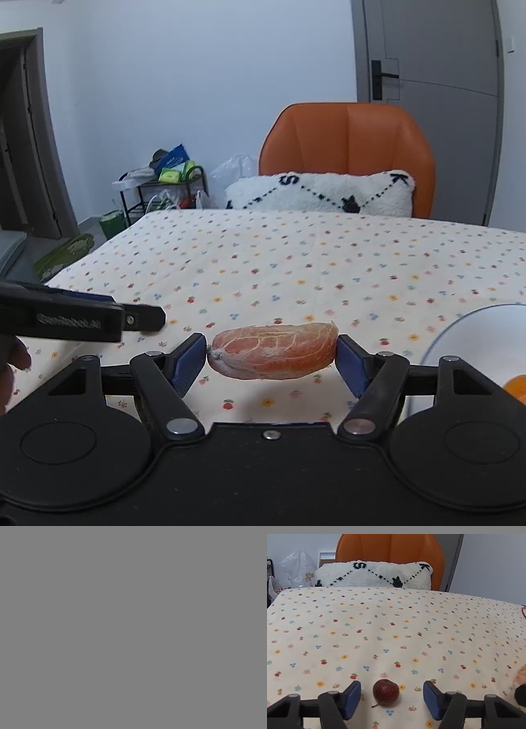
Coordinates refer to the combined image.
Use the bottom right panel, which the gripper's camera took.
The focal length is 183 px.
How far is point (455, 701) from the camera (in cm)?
9.7
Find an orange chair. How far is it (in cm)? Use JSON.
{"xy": [390, 549], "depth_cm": 76.1}
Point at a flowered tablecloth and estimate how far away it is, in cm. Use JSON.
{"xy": [386, 629], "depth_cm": 26.9}
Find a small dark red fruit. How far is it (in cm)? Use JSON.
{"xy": [386, 692], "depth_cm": 16.0}
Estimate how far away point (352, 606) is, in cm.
31.1
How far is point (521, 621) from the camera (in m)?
0.390
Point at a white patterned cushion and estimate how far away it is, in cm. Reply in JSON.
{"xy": [373, 574], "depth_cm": 64.5}
